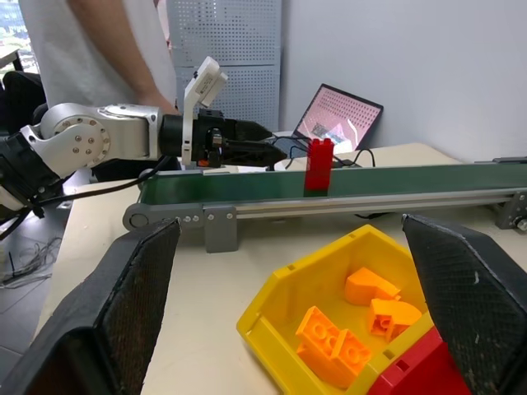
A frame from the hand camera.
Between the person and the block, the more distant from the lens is the person.
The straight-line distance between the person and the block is 21 inches.
